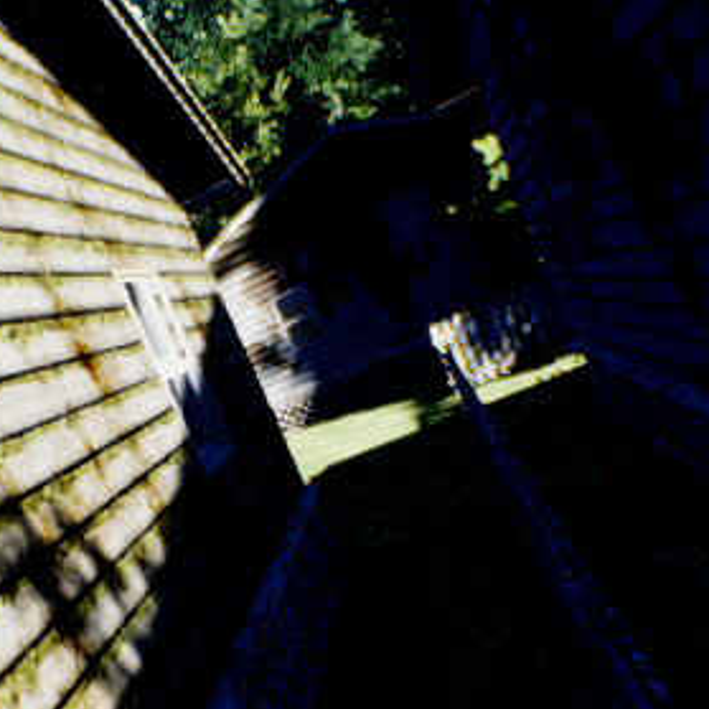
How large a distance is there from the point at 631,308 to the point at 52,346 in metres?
5.15

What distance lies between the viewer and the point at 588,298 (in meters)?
9.09

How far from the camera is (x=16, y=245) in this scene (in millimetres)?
4139

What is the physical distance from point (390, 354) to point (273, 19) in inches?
1544

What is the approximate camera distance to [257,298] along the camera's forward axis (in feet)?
71.7

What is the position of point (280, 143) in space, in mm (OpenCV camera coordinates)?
(-5320, -13374, 55283)

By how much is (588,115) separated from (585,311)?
3.30m

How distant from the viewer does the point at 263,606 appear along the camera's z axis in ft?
17.3

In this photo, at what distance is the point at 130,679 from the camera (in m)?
3.34

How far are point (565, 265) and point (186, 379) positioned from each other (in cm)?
479

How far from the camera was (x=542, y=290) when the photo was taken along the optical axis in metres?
18.2

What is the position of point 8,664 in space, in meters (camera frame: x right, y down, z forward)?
(-1.21, 1.09, 2.56)

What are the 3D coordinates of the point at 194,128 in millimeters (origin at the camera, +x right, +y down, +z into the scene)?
(-1626, -2170, 8152)

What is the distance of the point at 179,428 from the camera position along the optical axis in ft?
17.9

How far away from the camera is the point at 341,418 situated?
837 inches

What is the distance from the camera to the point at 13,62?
210 inches

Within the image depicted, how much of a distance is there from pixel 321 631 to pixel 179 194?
16.0 feet
